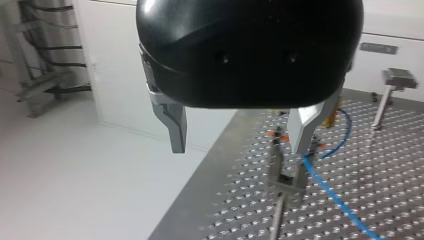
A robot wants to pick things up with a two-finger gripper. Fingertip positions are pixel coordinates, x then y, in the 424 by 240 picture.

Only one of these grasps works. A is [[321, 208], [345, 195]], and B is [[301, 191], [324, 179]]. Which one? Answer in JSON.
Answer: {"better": "A", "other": "misses"}

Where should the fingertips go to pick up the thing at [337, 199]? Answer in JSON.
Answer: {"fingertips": [[326, 207], [344, 199]]}

